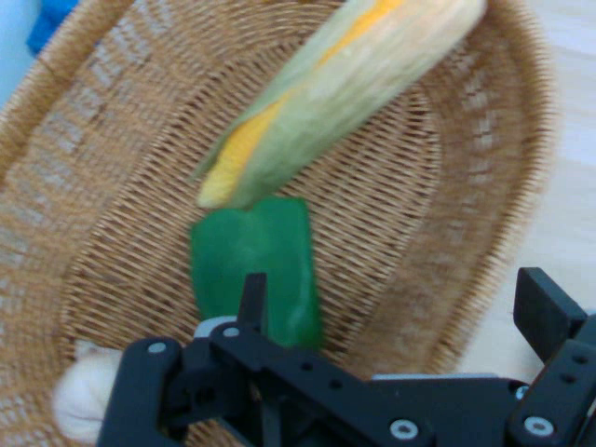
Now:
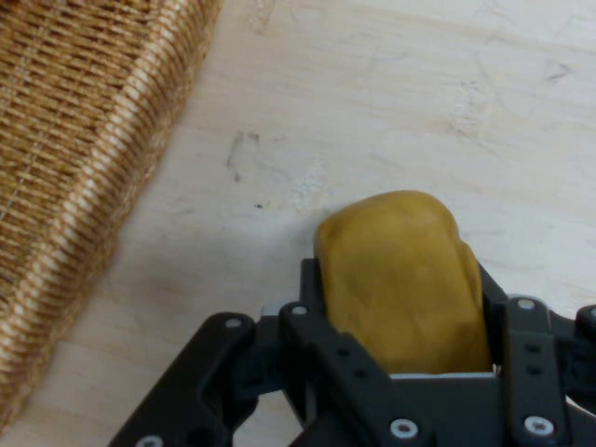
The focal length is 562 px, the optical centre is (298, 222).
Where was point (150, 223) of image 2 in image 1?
hidden
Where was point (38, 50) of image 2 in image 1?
[346, 182]
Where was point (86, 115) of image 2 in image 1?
[385, 234]
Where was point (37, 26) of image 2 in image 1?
[345, 163]
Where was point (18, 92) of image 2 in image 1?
[333, 212]
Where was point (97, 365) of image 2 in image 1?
hidden
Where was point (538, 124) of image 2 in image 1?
out of view
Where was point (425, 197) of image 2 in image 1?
out of view
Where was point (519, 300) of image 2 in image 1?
out of view
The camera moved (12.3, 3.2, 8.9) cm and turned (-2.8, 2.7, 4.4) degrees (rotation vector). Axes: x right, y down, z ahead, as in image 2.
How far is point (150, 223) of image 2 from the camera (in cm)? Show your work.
In image 1: hidden, so can't triangulate
Depth by eye ≈ 22.9 cm
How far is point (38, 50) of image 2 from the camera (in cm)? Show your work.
In image 1: (346, 182)
Lens distortion: small
Without the rotation = (346, 182) rotated by (2.8, -2.7, -4.4) degrees = (315, 152)
Disparity in x = 315 − 38 = 277 px
Pixels from centre = 315 − 298 = 17 px
Depth = (focal length × move right − pixels from centre × move ahead) ÷ disparity = (562 × 12.3 − 17 × 8.9) ÷ 277 = (6912.6 − 151.3) ÷ 277 = 6761.3 ÷ 277 = 24.4 cm
